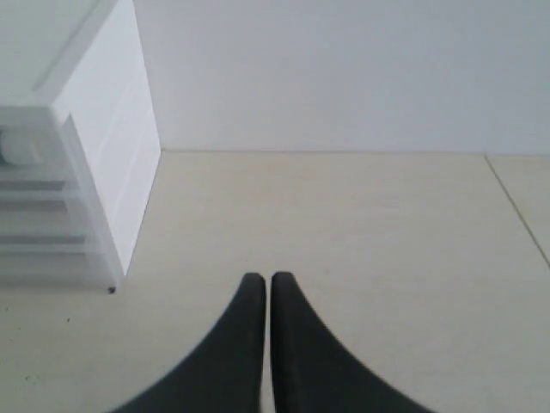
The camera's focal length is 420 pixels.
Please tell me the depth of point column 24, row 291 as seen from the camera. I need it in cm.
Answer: 47.9
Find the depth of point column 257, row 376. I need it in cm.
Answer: 7.1
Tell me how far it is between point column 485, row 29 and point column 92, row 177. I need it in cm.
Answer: 48.4
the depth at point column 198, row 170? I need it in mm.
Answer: 637
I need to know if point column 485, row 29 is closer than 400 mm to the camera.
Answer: no
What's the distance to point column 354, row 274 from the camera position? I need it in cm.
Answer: 50.4
